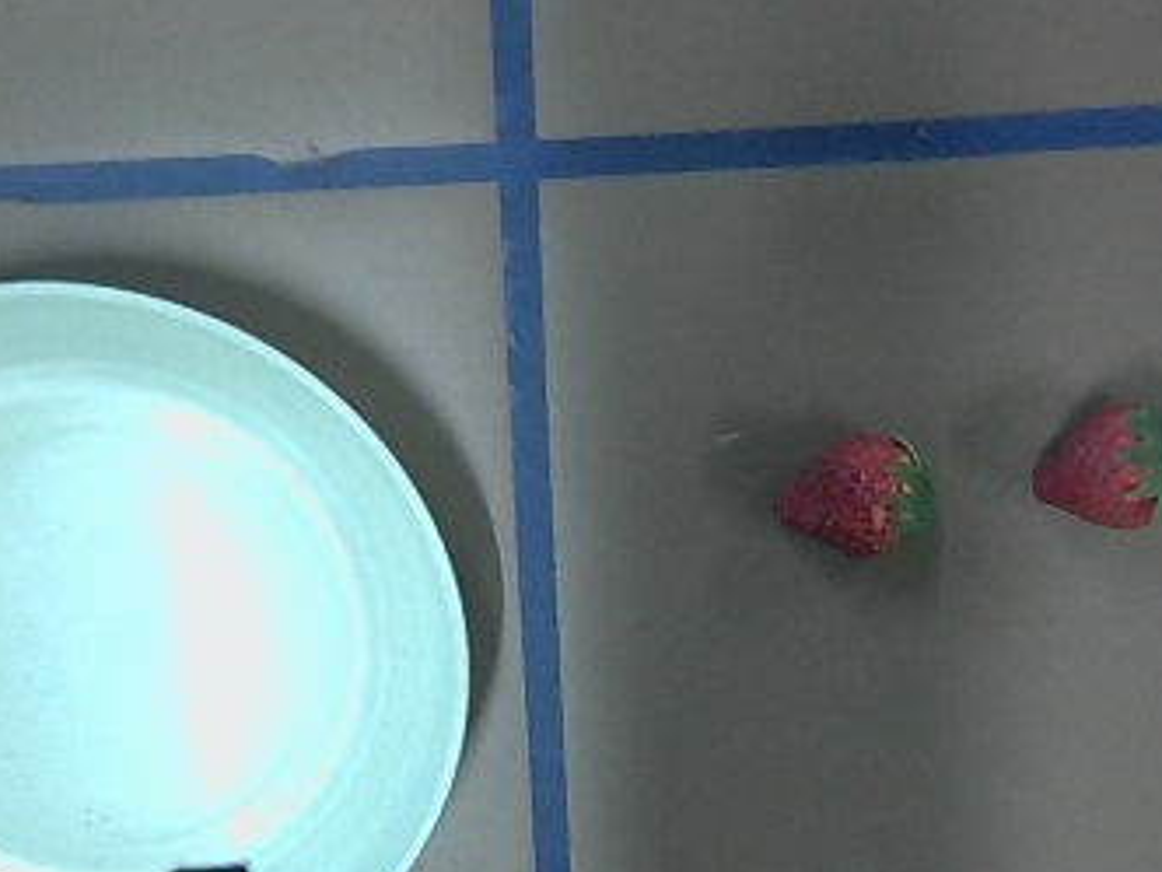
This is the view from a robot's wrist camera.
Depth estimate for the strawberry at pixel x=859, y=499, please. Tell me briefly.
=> 0.397 m.
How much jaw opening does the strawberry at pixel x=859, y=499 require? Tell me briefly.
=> 0.033 m or so.
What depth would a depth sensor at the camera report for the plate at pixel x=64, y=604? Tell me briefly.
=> Maybe 0.424 m.
